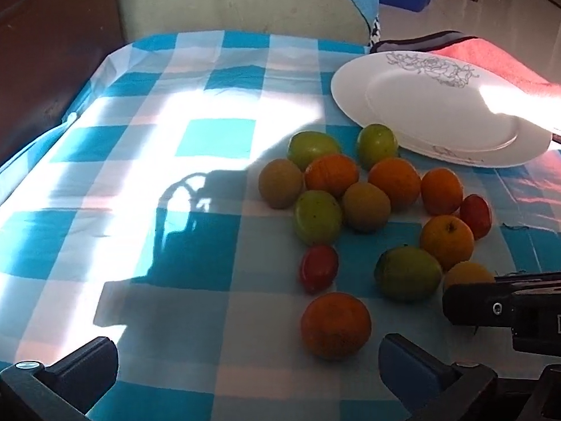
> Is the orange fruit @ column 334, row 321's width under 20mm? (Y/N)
N.
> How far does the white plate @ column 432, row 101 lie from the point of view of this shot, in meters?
0.351m.
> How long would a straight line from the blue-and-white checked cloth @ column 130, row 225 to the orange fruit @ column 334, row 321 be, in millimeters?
142mm.
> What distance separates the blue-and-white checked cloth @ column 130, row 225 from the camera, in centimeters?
25.8cm.
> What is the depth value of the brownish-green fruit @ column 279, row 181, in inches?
9.9in.
